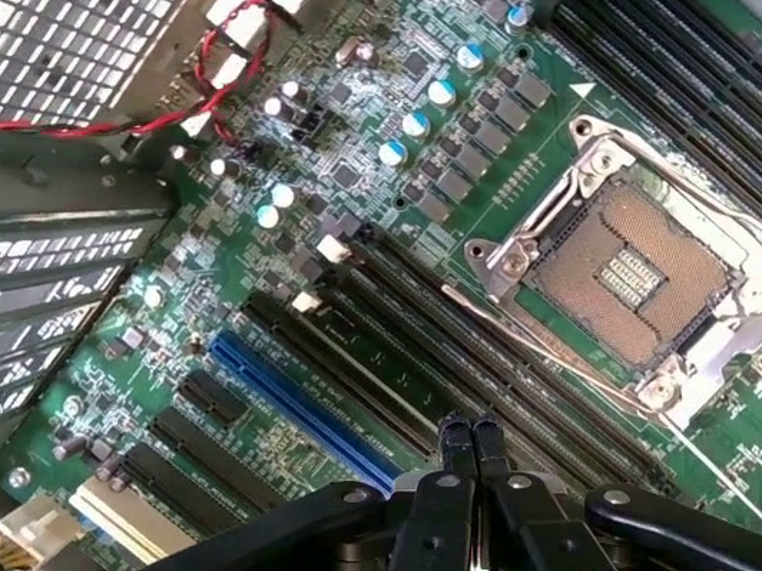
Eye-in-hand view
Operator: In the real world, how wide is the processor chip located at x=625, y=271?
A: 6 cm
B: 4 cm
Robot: A: 6 cm
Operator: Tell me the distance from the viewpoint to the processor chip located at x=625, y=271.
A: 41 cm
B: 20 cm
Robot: B: 20 cm
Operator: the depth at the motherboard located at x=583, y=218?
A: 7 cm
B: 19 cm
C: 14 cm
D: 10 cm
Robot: B: 19 cm
